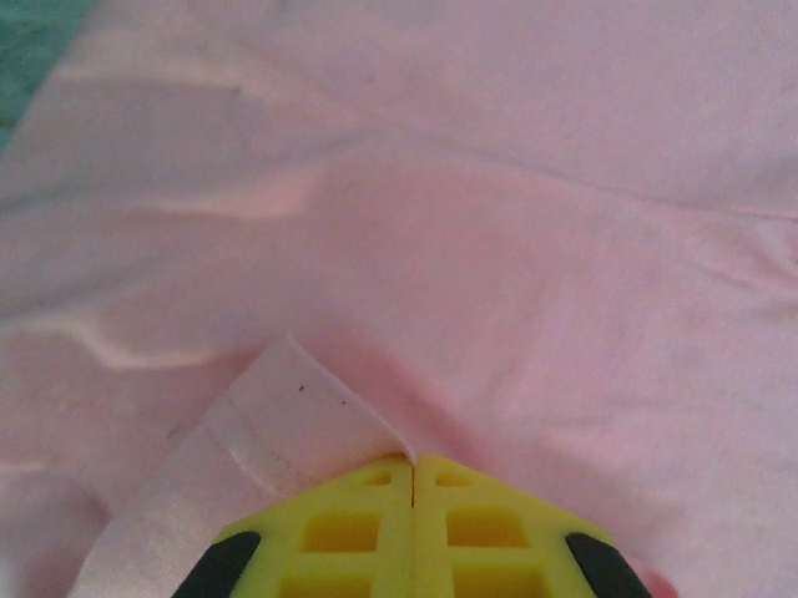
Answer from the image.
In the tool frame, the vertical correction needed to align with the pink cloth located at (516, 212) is 3.4 cm up.
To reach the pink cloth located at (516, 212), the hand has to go right.
